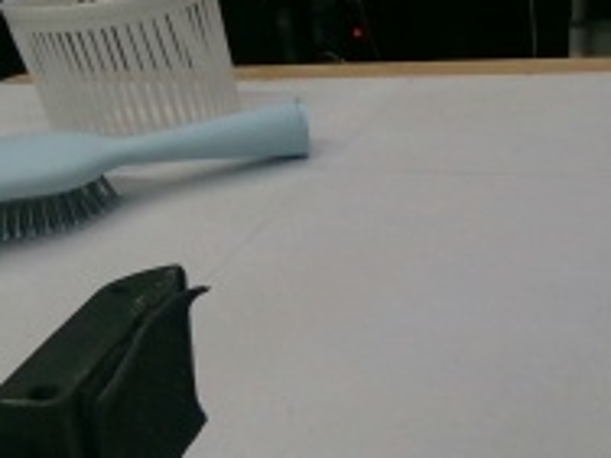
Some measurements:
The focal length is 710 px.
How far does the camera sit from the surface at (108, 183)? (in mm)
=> 402 millimeters
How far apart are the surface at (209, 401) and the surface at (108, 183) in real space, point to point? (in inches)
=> 8.0 inches
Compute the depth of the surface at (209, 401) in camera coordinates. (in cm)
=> 23.3 centimeters
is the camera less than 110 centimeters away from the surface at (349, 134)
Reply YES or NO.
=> YES
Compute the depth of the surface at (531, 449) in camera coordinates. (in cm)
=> 18.6 centimeters
